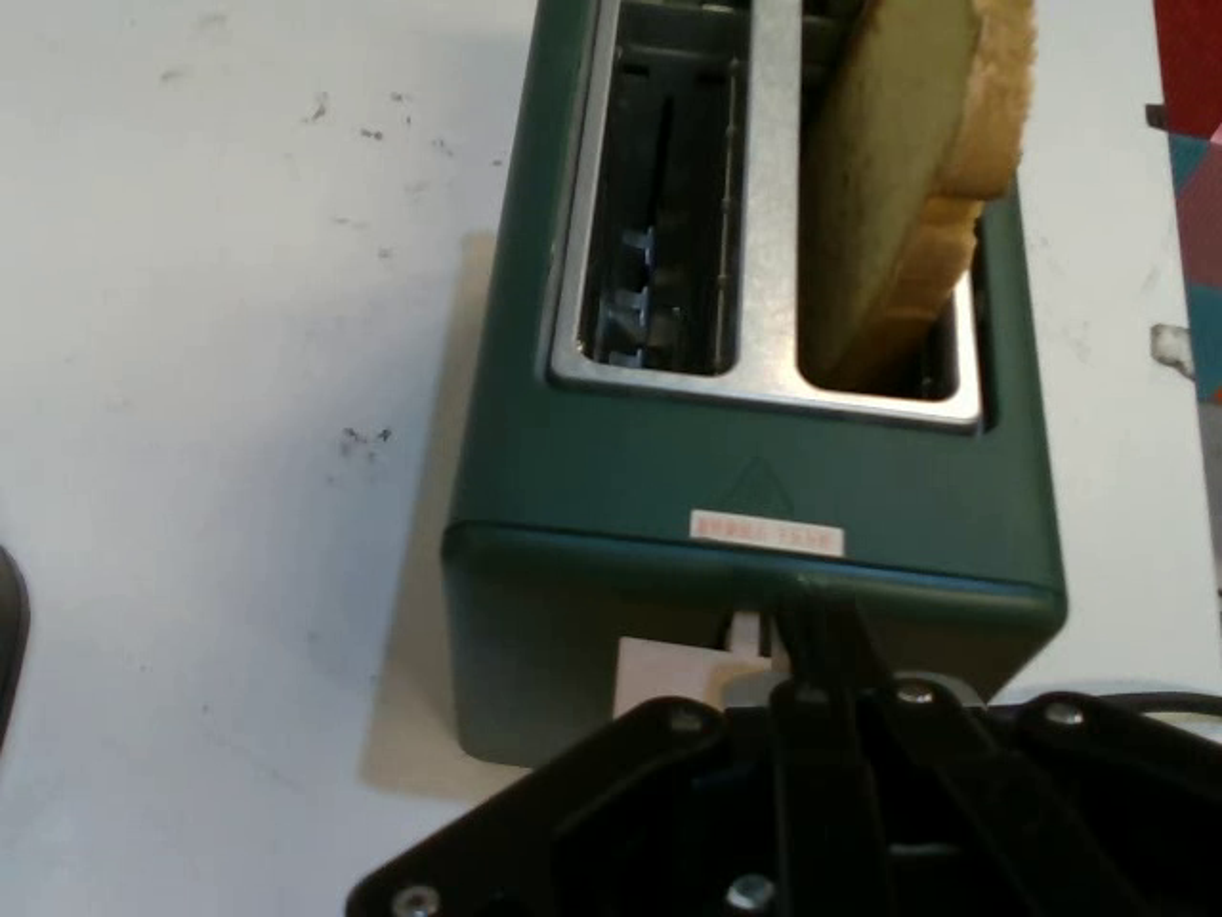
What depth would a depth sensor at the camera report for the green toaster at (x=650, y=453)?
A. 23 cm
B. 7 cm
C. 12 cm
A
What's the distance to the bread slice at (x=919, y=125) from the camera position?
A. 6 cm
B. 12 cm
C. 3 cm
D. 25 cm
D
